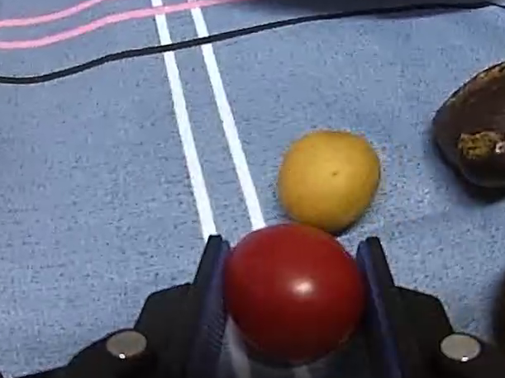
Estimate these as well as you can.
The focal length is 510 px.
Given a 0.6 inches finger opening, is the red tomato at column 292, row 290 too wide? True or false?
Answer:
True.
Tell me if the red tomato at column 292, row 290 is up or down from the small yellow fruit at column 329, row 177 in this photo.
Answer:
Down.
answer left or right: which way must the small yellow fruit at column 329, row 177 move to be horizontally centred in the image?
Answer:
Left.
